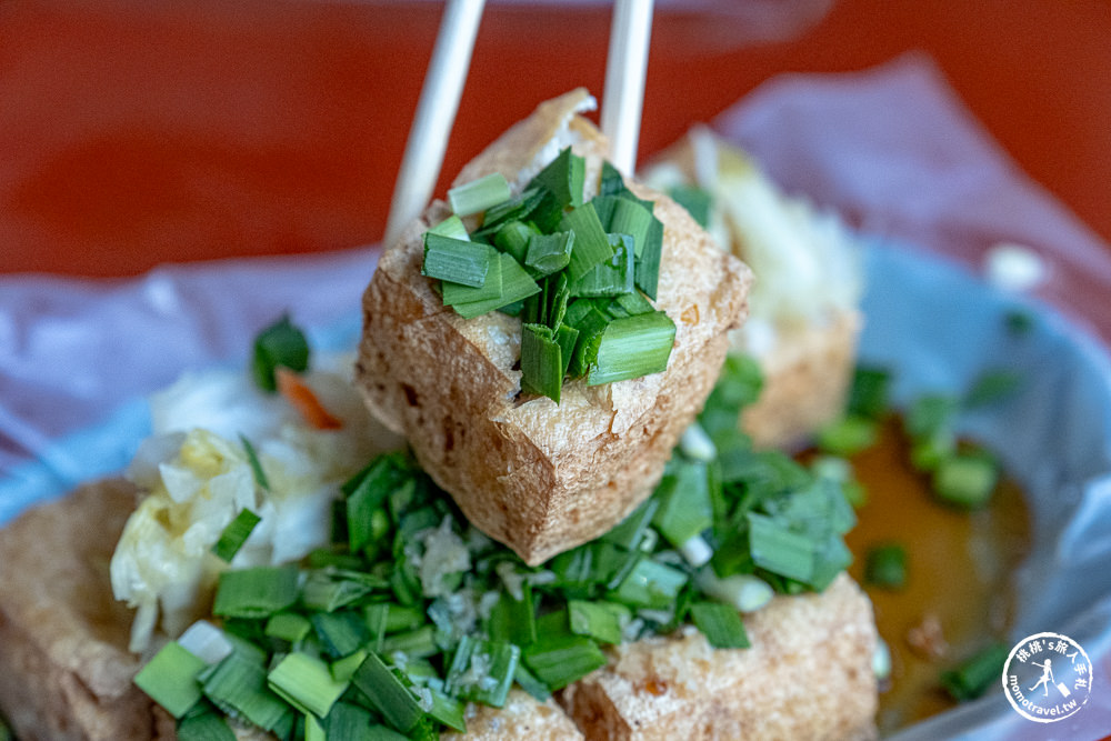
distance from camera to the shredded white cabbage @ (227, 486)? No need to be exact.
I'd say 18 centimeters.
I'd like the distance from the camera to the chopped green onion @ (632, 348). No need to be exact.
Roughly 16 centimeters.
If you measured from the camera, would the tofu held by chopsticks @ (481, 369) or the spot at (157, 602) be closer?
The closer one is the tofu held by chopsticks @ (481, 369).
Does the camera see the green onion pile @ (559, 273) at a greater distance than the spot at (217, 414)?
no
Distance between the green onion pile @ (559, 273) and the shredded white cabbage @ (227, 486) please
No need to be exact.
It comes to 5 centimeters.
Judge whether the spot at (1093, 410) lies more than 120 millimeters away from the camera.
yes
